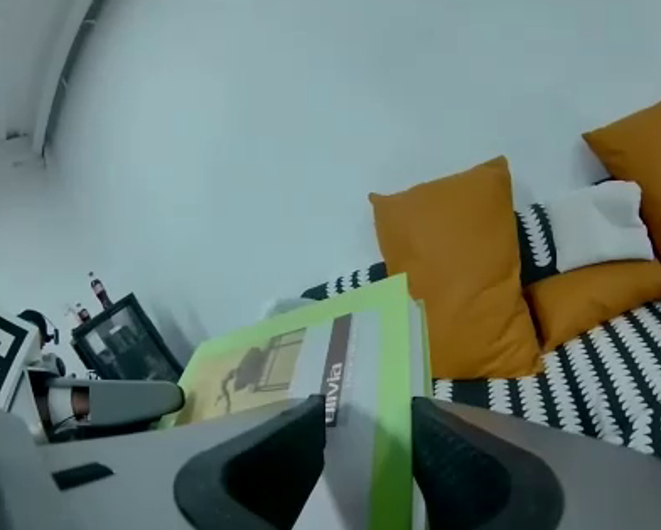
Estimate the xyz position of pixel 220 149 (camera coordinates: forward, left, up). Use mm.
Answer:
(926, 435, 446)

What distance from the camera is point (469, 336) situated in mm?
480

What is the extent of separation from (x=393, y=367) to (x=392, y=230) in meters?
0.546

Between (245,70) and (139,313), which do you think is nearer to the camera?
(245,70)

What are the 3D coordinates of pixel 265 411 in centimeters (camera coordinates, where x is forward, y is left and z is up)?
(9.4, 2.7, -5.8)

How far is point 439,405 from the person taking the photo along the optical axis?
8.7cm

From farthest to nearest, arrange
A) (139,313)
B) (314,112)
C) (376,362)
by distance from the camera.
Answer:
(139,313)
(314,112)
(376,362)

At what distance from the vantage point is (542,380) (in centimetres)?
40.1

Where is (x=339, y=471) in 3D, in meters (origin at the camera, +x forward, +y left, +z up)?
(0.097, -0.002, -0.095)

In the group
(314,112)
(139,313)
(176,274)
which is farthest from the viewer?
(176,274)

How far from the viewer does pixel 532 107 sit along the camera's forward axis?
488 mm

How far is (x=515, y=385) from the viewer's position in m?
0.433

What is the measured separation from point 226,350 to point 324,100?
0.770m

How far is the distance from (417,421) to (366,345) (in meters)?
0.045

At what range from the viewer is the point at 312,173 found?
81.4cm

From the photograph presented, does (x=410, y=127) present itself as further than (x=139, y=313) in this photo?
No

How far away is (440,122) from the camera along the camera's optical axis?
23.85 inches

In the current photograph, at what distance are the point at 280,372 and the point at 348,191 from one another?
717 mm

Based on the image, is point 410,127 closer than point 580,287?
No

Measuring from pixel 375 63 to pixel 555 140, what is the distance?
54.7 centimetres

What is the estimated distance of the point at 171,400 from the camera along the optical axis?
17.6 centimetres

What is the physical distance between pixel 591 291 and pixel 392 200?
0.536 meters

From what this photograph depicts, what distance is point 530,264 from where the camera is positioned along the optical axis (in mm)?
552
